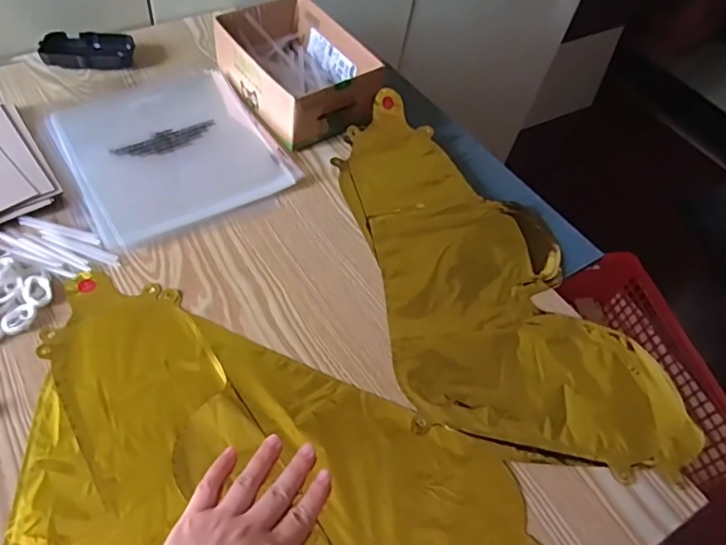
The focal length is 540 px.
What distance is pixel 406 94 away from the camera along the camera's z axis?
2.343ft

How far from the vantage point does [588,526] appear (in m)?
0.414

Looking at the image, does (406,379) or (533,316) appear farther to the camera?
(533,316)

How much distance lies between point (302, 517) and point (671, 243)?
198.9 centimetres

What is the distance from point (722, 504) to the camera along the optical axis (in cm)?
79.5

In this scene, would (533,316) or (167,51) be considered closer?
(533,316)

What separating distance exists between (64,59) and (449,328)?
0.560 metres

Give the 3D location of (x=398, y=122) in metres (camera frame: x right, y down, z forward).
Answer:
(0.039, -0.174, 0.638)

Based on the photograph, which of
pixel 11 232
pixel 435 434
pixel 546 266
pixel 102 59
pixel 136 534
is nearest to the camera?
pixel 136 534

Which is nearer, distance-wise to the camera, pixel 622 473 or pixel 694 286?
pixel 622 473

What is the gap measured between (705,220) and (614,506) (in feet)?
5.632

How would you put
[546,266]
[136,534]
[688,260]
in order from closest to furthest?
[136,534], [546,266], [688,260]

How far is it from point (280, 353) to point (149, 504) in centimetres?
15.5

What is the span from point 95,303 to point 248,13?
410mm

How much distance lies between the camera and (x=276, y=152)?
59.8cm

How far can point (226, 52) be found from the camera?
64.3cm

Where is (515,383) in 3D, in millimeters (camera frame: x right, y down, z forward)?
(126, 94, 470)

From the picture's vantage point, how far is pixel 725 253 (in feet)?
6.026

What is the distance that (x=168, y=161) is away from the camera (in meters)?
0.573

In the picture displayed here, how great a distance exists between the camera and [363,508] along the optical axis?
393mm

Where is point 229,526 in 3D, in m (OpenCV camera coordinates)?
(-0.089, 0.169, 0.349)

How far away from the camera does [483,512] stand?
16.01 inches

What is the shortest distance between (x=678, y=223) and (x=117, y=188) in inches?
76.17
